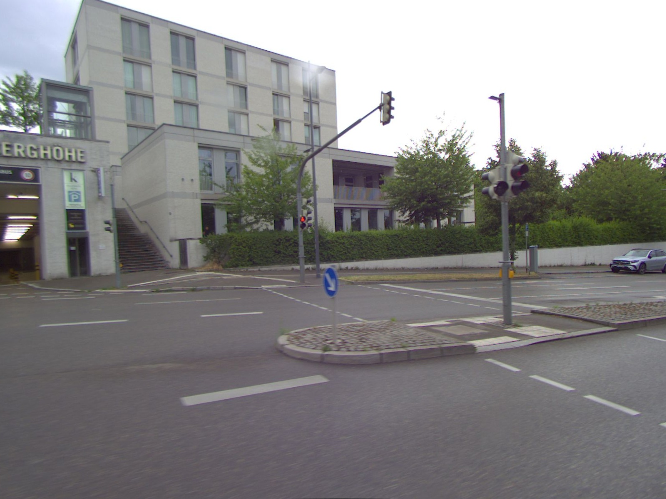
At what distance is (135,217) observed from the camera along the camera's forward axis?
30670 millimetres

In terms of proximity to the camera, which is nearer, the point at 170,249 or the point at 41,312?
the point at 41,312

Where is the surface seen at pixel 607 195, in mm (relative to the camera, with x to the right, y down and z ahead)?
(25606, -4869, 37605)

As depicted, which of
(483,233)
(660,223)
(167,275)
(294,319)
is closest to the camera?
(294,319)

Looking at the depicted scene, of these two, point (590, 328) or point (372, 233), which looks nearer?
point (590, 328)

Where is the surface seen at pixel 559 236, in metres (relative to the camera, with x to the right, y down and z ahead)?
(18.83, -1.07, 33.63)

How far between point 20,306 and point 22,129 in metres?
15.1

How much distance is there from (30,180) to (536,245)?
33.9m

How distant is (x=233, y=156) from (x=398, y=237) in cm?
1243

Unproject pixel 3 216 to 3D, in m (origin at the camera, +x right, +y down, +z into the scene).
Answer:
(-22.93, -2.21, 29.20)

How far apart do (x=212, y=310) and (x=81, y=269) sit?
19319 millimetres

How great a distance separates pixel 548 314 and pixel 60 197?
76.5ft

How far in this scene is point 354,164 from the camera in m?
38.0

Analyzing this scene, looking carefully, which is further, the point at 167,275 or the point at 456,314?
the point at 167,275

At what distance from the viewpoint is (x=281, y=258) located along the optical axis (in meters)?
24.2

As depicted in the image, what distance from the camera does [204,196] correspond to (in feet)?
87.4

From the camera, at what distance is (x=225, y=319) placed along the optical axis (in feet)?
25.9

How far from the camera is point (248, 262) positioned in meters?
23.0

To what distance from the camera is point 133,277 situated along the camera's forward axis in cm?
1930

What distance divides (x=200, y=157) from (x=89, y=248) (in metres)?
8.53

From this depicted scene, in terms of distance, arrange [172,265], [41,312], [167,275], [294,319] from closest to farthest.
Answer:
[294,319]
[41,312]
[167,275]
[172,265]

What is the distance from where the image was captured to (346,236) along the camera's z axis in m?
25.8

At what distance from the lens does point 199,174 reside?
1047 inches
